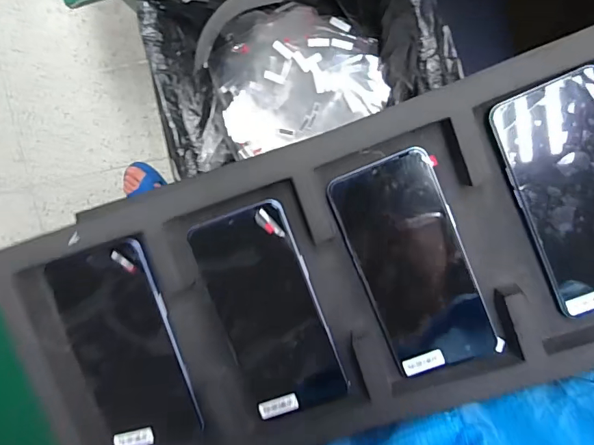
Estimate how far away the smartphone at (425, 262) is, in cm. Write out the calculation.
Edges: (375, 162), (452, 364)
Real size parallel to the image plane: about 15.9 cm
Apparent size = sqrt((452 - 375)^2 + (364 - 162)^2) = 216 px
Focal length: about 450 px
Depth = focal length * real size / apparent size = 450 * 15.9 / 216 = 33.1 cm
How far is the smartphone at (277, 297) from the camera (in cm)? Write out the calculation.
Edges: (231, 213), (303, 409)
Real size parallel to the image plane: about 15.6 cm
Apparent size = sqrt((303 - 231)^2 + (409 - 213)^2) = 209 px
Depth = focal length * real size / apparent size = 450 * 15.6 / 209 = 33.6 cm
